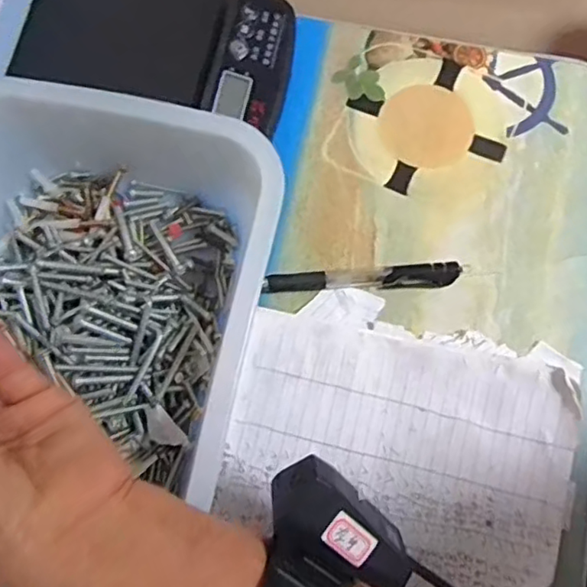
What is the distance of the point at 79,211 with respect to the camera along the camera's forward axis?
38.7 cm

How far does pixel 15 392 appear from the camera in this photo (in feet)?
0.860

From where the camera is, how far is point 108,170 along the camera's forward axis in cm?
39.1

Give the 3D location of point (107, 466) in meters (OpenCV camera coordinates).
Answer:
(-0.079, 0.073, 0.251)

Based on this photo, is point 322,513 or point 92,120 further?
point 92,120

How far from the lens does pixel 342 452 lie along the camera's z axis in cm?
35.4

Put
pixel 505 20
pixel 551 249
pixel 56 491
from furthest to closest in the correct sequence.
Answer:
pixel 505 20 > pixel 551 249 > pixel 56 491

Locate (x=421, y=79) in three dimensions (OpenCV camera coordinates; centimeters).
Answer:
(9.0, -15.1, 41.9)

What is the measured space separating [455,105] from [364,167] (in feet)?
0.256

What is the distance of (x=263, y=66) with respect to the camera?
40.7cm

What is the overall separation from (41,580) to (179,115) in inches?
9.44

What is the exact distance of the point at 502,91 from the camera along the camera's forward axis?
41.4 cm

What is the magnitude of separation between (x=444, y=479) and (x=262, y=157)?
214 millimetres

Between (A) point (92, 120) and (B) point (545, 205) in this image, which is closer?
(A) point (92, 120)

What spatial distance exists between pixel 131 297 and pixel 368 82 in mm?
222

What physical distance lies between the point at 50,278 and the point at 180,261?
0.078m

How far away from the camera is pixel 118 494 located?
24.3 centimetres

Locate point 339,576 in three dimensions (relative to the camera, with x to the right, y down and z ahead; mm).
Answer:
(20, 124, 260)

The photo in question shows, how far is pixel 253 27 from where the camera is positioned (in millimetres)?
410

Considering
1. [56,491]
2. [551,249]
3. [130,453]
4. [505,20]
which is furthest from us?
[505,20]

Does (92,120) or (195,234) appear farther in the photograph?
(195,234)

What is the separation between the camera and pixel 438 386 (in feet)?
1.173

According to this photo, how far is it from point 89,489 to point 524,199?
31.7 centimetres
